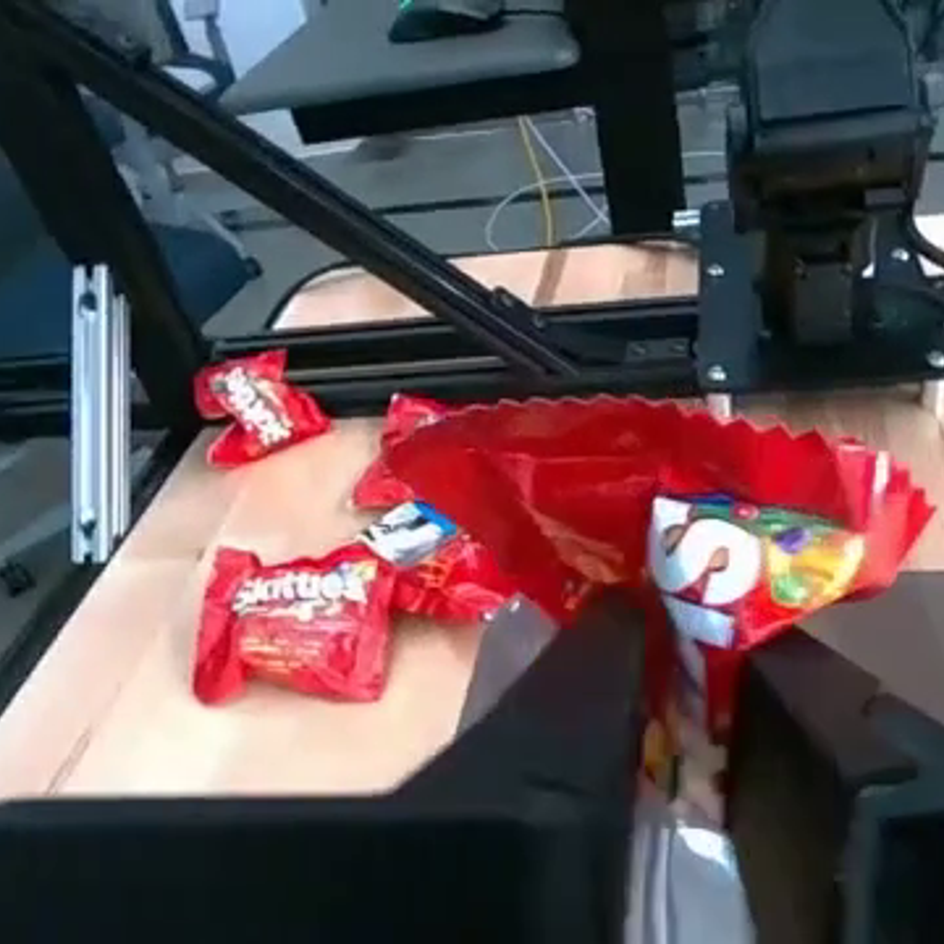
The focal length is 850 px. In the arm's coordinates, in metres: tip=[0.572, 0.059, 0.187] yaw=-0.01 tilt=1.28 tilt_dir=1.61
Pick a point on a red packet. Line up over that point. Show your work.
Red packet: at (727, 536)
Spot straight below the gripper: (680, 615)
Error right in the picture ≈ 0.006 m
Error up in the picture ≈ -0.010 m (measured parallel to the ground, though from here the point appears above the landing spot)
Picture right, in the arm's axes = (cos(yaw), sin(yaw)) = (cos(-0.01), sin(-0.01)) = (1.000, -0.010)
Picture up, in the arm's axes = (-sin(yaw), cos(yaw)) = (0.010, 1.000)
Move = error right × picture right + error up × picture up = 0.006 × (1.000, -0.010) + (-0.010) × (0.010, 1.000) = (0.006, -0.010) m
Goal = tip + move = (0.572, 0.059) + (0.006, -0.010) = (0.578, 0.049) m
Distance to move = √(0.006² + (-0.010)²) = 0.012 m
Lined up already (within 0.02 m)? 0.012 < 0.02, so yes
